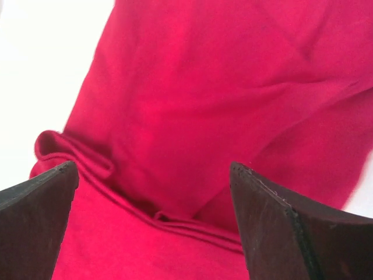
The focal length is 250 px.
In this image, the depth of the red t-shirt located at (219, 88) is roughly twenty centimetres.
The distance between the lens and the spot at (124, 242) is twenty-one centimetres.
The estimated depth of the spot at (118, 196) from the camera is twenty-one centimetres.
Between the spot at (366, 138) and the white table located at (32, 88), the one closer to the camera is the spot at (366, 138).
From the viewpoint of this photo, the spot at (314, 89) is nineteen centimetres away.
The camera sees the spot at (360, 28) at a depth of eighteen centimetres.
